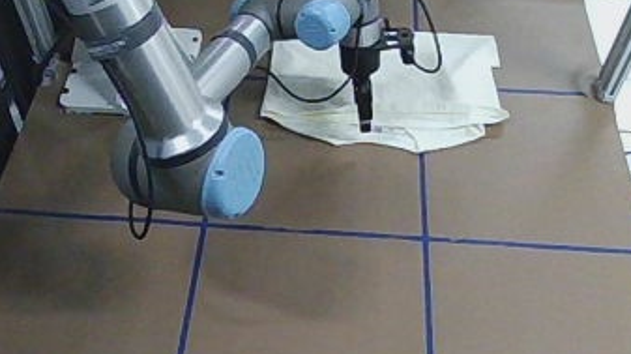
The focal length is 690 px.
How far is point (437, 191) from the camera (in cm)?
130.1
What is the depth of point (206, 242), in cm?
122.8
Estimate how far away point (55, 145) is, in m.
1.357
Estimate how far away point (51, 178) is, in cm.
131.0
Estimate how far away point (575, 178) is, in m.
1.313
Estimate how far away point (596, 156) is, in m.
1.349
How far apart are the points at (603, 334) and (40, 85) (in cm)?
120.9
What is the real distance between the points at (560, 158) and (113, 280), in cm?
87.4
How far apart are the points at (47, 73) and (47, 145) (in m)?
0.202
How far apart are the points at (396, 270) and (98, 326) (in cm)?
50.7
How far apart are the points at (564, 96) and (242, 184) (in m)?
0.896
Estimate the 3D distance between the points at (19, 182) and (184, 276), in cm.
38.9
